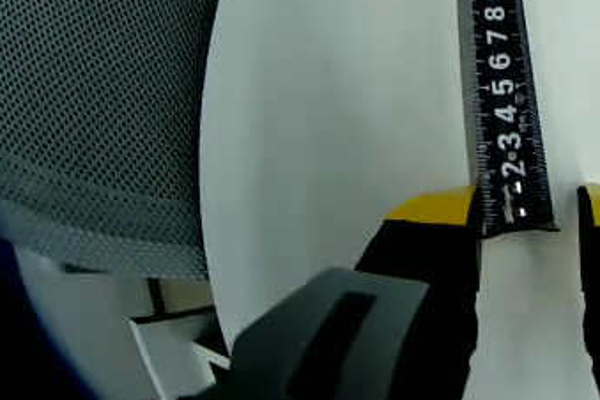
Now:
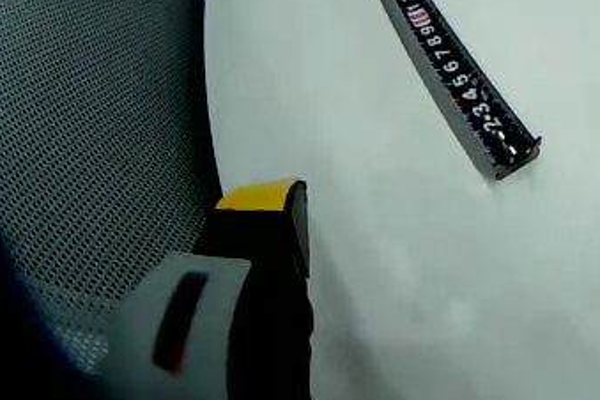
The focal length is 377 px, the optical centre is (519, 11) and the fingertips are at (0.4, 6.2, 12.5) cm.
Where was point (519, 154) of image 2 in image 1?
[527, 220]
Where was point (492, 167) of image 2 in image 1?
[487, 215]
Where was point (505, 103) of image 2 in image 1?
[542, 151]
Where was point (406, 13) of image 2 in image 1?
out of view
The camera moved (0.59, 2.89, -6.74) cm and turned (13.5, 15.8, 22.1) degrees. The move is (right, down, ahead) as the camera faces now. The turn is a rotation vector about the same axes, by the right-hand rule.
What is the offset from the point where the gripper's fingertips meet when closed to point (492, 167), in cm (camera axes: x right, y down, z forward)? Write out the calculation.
In image 1: (487, 215)
Lens distortion: noticeable, but triangulation still works here
With the camera's turn undone = (487, 215) rotated by (-13.5, -15.8, -22.1) degrees = (483, 377)
Disparity in y = 377 - 167 = 210 px
Pixels from centre = 377 - 11 = 366 px
Depth = (focal length * move down - pixels from centre * move ahead) / disparity = (377 * 2.89 - 366 * (-6.74)) / 210 = (1089.53 - (-2466.84)) / 210 = 3556.37 / 210 = 16.9 cm
Right of the camera ≈ -1.3 cm
Down from the camera ≈ 7.5 cm
From the fingertips = (right, down, depth) - fingertips = (-1.3, 7.5, 16.9) - (0.4, 6.2, 12.5) = (-1.7, 1.3, 4.4) cm
Would the fingertips close on that exact spot? no
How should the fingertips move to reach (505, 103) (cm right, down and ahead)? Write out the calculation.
In image 1: (542, 151)
Lens distortion: small
With the camera's turn undone = (542, 151) rotated by (-13.5, -15.8, -22.1) degrees = (512, 261)
Disparity in y = 261 - 103 = 158 px
Pixels from centre = 261 - 11 = 250 px
Depth = (focal length * move down - pixels from centre * move ahead) / disparity = (377 * 2.89 - 250 * (-6.74)) / 158 = (1089.53 - (-1685)) / 158 = 2774.53 / 158 = 17.6 cm
Right of the camera = (x - centre x) * depth / focal length = (505 - 519) * 17.6 / 377 = -0.7 cm
Down from the camera = (y - centre y) * depth / focal length = (103 - 11) * 17.6 / 377 = 4.3 cm
From the fingertips = (right, down, depth) - fingertips = (-0.7, 4.3, 17.6) - (0.4, 6.2, 12.5) = (-1.1, -1.9, 5.1) cm
Would the fingertips close on that exact spot? no
